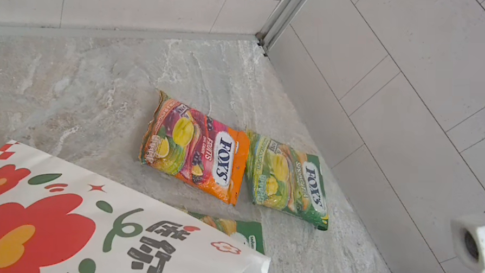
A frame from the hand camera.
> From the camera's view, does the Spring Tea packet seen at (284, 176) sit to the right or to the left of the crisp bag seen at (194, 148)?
Right.
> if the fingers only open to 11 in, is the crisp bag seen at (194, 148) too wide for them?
No.
